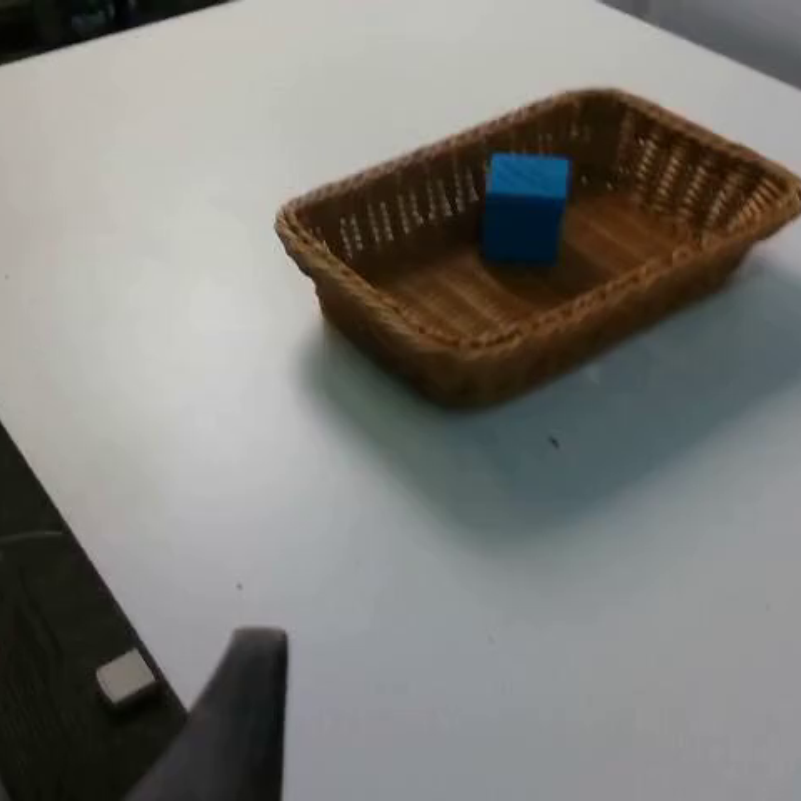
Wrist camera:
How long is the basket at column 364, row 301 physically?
29 cm
